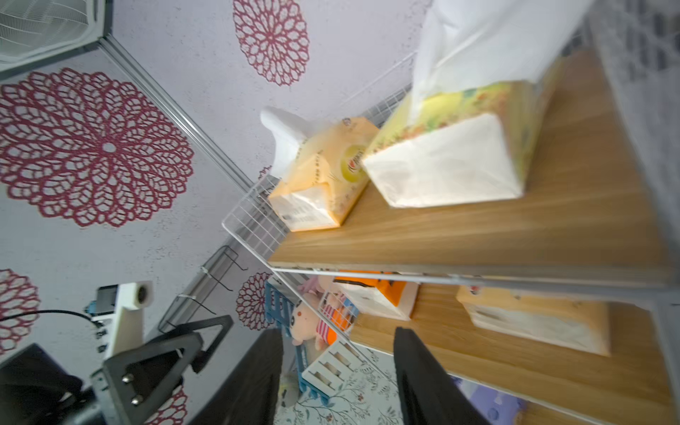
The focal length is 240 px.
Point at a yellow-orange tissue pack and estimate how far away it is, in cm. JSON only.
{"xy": [312, 198], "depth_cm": 23.0}
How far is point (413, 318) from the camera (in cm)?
31.4
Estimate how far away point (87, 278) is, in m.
0.535
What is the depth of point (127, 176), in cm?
61.9
